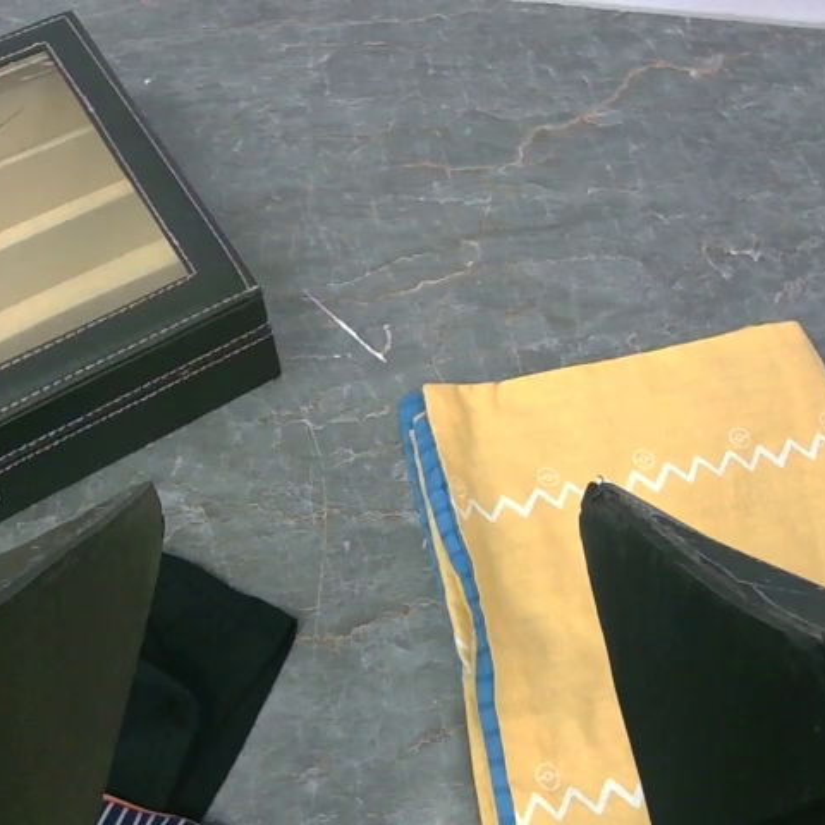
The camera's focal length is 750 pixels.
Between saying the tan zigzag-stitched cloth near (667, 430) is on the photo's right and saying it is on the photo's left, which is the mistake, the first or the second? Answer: The second
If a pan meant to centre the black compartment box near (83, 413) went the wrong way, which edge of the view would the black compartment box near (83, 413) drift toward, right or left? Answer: Left
